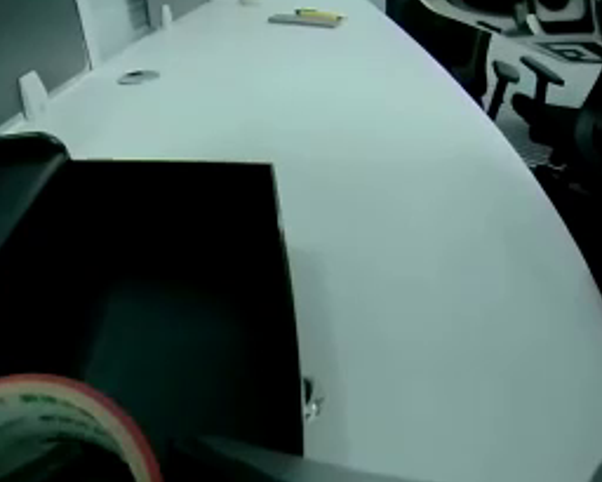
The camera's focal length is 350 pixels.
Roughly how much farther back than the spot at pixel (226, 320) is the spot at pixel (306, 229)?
61 mm
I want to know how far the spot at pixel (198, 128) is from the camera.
347 mm
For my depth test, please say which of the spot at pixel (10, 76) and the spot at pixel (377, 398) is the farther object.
The spot at pixel (10, 76)
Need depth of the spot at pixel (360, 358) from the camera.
181 mm
